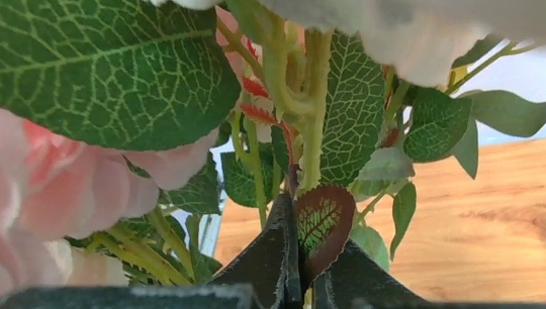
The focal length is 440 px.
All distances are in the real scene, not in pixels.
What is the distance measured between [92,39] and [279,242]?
59 mm

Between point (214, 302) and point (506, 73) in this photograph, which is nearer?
point (214, 302)

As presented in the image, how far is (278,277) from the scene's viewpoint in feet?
0.270

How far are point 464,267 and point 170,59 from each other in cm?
49.7

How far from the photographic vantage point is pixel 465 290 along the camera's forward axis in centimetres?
47.9

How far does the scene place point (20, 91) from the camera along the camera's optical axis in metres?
0.085

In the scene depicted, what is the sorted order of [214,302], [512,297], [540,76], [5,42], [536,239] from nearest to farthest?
1. [214,302]
2. [5,42]
3. [512,297]
4. [536,239]
5. [540,76]

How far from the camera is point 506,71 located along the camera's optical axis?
0.565m

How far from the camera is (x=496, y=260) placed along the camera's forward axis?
1.625 ft

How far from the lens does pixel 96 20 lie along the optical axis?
0.092m

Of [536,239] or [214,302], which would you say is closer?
[214,302]

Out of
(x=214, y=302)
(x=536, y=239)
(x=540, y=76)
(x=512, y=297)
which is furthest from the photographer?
(x=540, y=76)

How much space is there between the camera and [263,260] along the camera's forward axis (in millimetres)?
92

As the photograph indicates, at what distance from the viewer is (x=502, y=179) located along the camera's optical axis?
58.3 cm

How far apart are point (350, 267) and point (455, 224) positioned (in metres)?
0.516

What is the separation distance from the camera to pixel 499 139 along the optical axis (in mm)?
634

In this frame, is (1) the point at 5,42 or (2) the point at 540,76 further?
(2) the point at 540,76

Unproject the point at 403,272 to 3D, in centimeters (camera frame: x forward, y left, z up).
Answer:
(51.7, -15.9, -14.3)

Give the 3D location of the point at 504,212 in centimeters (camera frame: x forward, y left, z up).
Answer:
(54.2, -30.1, -7.6)

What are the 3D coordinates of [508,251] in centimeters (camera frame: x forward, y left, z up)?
(49.9, -28.2, -11.7)

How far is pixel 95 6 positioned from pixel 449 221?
547 millimetres

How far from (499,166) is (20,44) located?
0.638 metres
